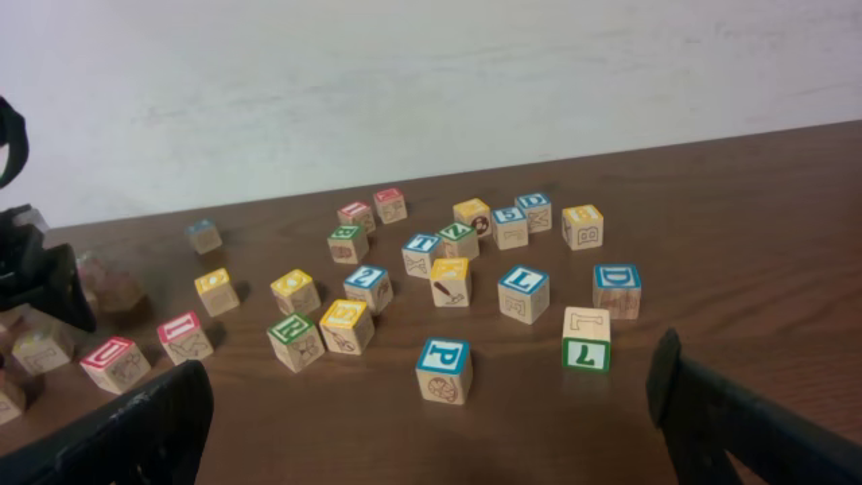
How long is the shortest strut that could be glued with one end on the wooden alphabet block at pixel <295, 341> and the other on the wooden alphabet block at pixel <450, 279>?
Roughly 9.7 cm
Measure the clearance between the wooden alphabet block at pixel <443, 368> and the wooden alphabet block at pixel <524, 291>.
Roughly 6.5 cm
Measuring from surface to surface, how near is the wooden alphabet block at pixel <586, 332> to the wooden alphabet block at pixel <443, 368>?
Roughly 6.2 cm
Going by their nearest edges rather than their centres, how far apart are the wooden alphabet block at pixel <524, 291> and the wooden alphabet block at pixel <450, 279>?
Roughly 2.6 cm
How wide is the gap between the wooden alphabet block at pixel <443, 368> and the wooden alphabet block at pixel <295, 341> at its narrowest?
Roughly 9.4 cm
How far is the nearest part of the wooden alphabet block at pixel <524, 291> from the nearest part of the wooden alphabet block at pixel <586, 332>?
Roughly 3.1 cm
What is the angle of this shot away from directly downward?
Roughly 59°
